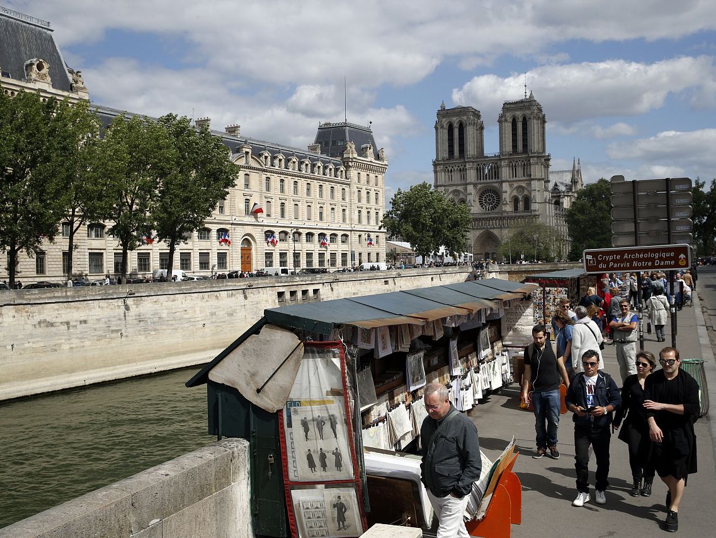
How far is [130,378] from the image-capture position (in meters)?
27.5

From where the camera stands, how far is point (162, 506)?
5.06 meters

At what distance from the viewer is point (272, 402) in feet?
20.3

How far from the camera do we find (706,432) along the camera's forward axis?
10.2m

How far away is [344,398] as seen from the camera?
20.4 feet

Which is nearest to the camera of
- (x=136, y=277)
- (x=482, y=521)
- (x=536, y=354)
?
(x=482, y=521)

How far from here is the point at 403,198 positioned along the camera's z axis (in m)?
78.4

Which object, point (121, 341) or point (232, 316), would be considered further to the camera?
point (232, 316)

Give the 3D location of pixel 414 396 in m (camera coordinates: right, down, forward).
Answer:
(0.79, 1.77, 9.53)

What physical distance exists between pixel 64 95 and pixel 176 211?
1341 centimetres

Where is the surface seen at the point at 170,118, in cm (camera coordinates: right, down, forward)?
(-1104, -888, 4031)

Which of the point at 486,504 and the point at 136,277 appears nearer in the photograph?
the point at 486,504

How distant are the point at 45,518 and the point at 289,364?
253cm

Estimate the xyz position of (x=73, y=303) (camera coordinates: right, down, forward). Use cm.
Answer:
(-1094, 131, 2622)

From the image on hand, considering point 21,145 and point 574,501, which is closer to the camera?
point 574,501

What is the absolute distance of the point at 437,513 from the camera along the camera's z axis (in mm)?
5598

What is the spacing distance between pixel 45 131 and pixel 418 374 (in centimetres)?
2459

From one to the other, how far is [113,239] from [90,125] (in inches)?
730

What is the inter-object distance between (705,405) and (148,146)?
1198 inches

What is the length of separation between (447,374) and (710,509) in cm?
440

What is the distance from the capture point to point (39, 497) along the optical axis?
13.6 meters

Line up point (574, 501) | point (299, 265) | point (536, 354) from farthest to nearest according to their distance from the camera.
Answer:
point (299, 265), point (536, 354), point (574, 501)

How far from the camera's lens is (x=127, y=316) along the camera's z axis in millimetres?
28438
